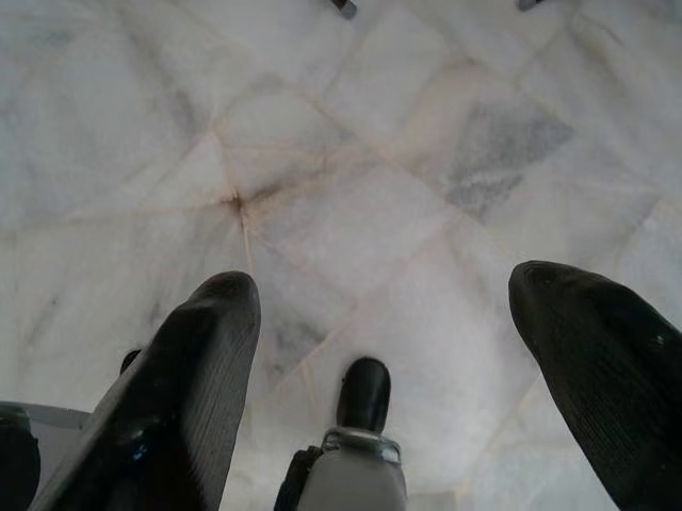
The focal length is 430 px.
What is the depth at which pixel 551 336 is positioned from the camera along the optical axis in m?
0.085

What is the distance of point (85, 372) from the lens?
0.681 metres

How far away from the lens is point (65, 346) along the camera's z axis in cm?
68.9

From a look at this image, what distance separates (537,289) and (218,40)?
35.03 inches

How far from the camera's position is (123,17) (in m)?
0.867

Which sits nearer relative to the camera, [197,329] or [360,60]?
[197,329]

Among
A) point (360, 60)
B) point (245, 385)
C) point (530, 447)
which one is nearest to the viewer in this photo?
point (245, 385)

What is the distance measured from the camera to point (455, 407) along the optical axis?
2.217ft

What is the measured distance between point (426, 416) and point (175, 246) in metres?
0.492

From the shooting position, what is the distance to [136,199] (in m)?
0.741

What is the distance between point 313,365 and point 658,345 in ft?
2.146

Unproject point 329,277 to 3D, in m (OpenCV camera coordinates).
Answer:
(-0.019, 0.045, 0.715)

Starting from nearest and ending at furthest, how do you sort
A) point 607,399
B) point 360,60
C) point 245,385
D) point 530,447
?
point 607,399 < point 245,385 < point 530,447 < point 360,60

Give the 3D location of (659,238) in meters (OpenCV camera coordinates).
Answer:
(0.543, -0.019, 0.736)

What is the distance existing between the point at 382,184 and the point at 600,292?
2.242ft

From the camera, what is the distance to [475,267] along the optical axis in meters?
0.720

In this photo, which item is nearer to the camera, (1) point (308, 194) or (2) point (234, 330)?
(2) point (234, 330)

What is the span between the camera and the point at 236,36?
2.723ft

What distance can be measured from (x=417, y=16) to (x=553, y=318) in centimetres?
89.5

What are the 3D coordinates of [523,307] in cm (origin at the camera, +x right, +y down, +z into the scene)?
(4.1, 1.3, 9.6)

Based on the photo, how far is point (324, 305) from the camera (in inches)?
27.79

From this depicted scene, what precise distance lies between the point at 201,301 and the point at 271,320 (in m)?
0.635

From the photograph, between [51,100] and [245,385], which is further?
[51,100]
